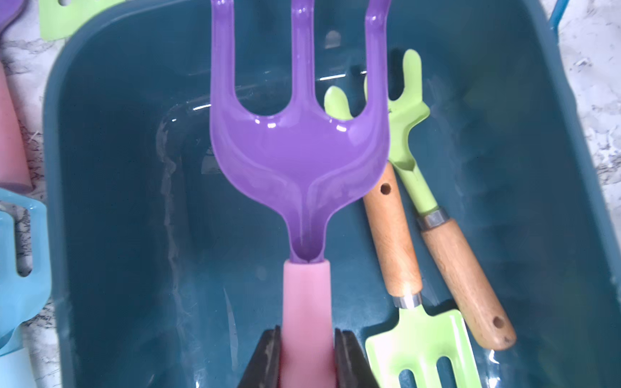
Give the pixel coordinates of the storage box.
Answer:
(124, 227)

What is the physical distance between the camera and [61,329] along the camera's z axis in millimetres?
103

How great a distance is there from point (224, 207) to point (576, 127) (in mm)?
199

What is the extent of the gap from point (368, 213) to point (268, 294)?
3.46 inches

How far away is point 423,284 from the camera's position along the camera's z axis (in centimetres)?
17.1

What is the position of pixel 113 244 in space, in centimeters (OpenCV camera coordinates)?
(-11.3, 2.7, 13.3)

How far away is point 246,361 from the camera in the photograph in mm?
163

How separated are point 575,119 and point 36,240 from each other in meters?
0.34

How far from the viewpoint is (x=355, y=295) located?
16.9 centimetres

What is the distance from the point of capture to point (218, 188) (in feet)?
0.58

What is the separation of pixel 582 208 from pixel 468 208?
6.2 centimetres

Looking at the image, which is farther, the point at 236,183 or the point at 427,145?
the point at 427,145

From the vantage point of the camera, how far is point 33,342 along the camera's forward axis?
0.17 meters

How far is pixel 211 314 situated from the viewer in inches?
6.52

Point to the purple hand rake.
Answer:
[301, 148]

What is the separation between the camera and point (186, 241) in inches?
6.65

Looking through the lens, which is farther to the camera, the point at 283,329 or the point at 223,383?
the point at 223,383

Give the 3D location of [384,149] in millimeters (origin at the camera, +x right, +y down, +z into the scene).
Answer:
(28, -16, 94)

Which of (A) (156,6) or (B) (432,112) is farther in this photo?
(B) (432,112)
